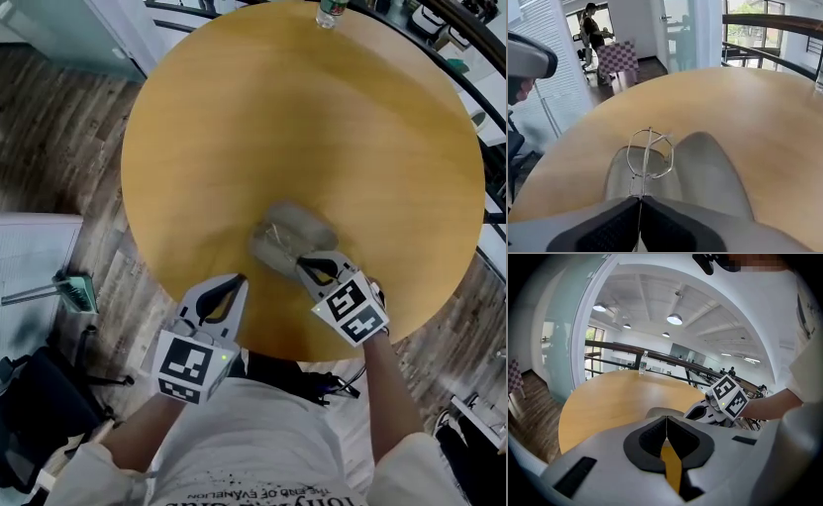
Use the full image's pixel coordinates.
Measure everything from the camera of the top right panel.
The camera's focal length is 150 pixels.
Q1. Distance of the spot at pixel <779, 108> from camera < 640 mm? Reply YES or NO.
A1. YES

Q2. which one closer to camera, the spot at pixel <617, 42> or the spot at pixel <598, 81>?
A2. spot at pixel <617, 42>

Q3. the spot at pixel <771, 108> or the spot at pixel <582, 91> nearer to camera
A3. spot at pixel <771, 108>

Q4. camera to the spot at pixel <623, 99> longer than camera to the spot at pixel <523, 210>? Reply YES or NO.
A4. YES

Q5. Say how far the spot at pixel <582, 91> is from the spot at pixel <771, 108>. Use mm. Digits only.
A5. 1081

